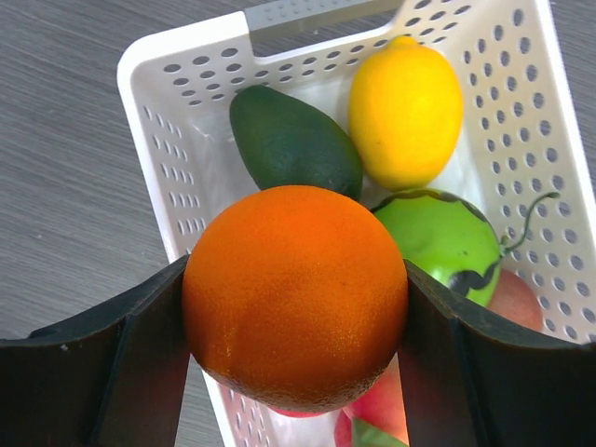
To place the lemon at the orange fruit located at <294, 283>, the robot would have to move it horizontally to the left in the image.
Judged by distance to the camera, the green fruit located at <291, 144> versus the orange fruit located at <294, 283> is farther.
The way the orange fruit located at <294, 283> must go, vertically in the frame, to land at the green fruit located at <291, 144> is up.
toward the lemon, the camera-relative depth direction for the orange fruit located at <294, 283>: farther
In image terms, the vertical direction the lemon must move to reach the orange fruit located at <294, 283> is down.
The green fruit located at <291, 144> lies, in relation to the lemon, on the left side of it in the image.
